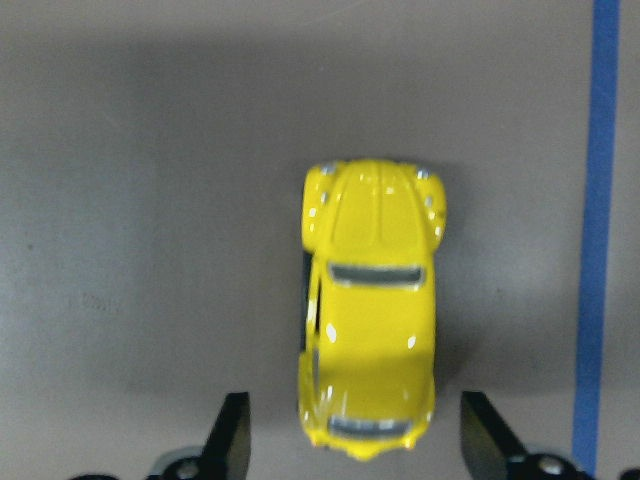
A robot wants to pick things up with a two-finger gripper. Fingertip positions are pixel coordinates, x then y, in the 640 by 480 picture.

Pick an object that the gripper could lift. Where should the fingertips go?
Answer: [[279, 292], [452, 299]]

